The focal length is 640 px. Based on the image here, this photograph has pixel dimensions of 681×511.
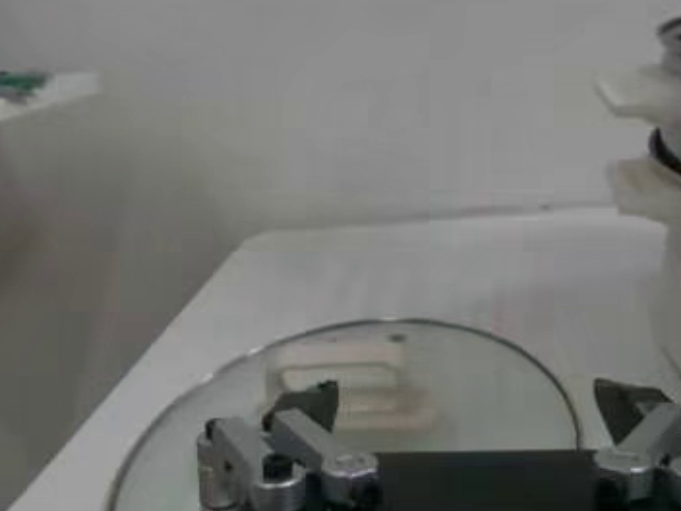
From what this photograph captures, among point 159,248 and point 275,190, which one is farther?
point 159,248

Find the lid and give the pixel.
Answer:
[341,432]

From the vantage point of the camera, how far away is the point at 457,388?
1.418 feet

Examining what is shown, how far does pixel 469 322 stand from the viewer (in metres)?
0.51

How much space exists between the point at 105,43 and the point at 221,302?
1.097 feet

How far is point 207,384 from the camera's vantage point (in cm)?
49.2

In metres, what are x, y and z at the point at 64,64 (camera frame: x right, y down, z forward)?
(-0.305, -0.214, 0.758)

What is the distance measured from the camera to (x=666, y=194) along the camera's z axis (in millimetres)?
341

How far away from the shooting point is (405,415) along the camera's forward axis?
37.1cm

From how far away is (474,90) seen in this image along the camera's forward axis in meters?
0.66

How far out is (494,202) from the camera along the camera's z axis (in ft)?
2.33

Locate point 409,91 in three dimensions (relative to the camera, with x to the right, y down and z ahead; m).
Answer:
(0.076, -0.176, 0.681)

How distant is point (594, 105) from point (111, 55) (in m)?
0.53

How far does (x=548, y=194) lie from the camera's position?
2.268 feet

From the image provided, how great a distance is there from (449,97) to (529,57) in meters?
0.09

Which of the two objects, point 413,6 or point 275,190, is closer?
point 413,6

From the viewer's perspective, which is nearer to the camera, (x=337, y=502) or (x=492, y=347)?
(x=337, y=502)

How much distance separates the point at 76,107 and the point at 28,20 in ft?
0.33
